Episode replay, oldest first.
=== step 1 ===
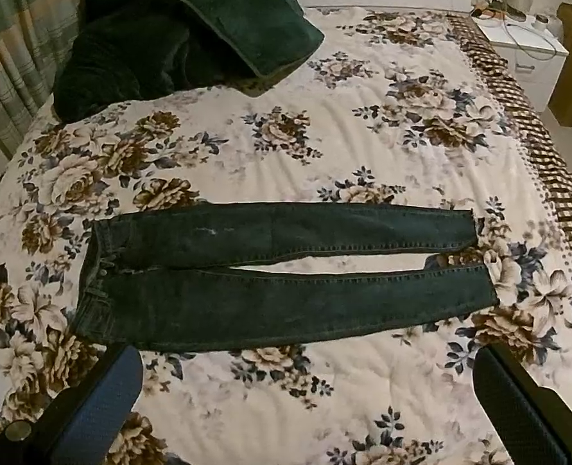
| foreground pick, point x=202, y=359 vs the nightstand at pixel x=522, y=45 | point x=202, y=359 |
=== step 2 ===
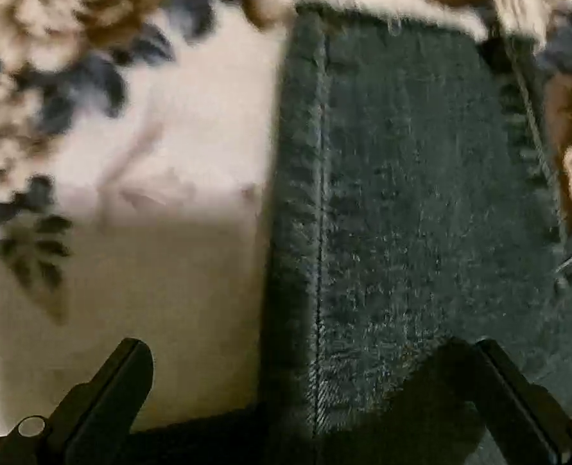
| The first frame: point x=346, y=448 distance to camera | 23.1 inches |
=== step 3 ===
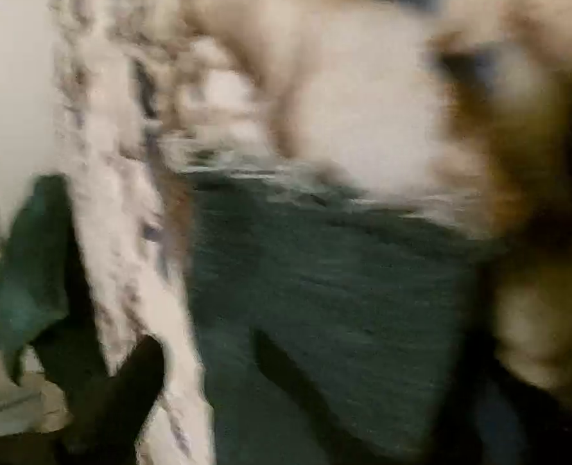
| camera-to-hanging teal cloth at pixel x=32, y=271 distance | 38.3 inches |
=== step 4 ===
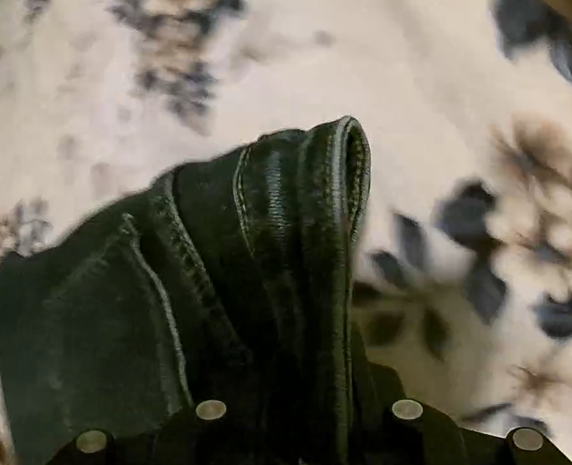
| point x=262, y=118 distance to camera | 8.4 inches |
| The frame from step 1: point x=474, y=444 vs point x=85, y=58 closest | point x=474, y=444 |
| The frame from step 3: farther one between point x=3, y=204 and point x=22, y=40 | point x=3, y=204 |
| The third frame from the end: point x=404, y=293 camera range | 5.4 inches |
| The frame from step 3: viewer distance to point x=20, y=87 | 38.9 inches |
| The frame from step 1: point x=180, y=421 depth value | 24.4 inches |
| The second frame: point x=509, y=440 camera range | 3.2 inches |
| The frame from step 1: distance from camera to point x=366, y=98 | 42.0 inches |
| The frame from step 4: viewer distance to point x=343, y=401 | 3.1 inches |
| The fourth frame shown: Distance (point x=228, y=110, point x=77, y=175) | 6.2 inches |
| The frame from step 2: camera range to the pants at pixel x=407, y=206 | 5.6 inches |
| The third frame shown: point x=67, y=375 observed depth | 42.7 inches |
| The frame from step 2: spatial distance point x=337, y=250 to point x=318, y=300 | 0.7 inches |
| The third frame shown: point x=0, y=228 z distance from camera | 44.1 inches |
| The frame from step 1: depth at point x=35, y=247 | 33.5 inches |
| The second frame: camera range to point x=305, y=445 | 5.0 inches |
